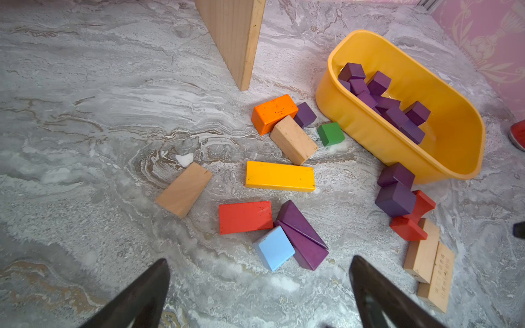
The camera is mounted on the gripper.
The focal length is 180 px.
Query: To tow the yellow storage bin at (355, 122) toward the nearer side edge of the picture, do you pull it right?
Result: yes
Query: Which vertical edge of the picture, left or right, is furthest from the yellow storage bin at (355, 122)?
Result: left
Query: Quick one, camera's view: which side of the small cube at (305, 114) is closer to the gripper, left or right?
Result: left
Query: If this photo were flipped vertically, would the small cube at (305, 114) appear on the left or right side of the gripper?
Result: right
